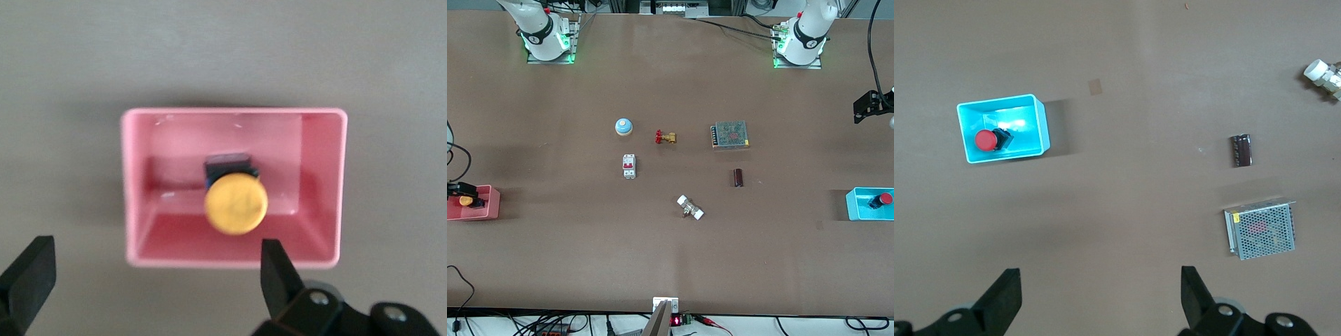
fingertip plane to the round orange-yellow cap at pixel [236, 205] - 60 mm.
the round orange-yellow cap at pixel [236, 205] lateral position vs fingertips - 44 mm right.
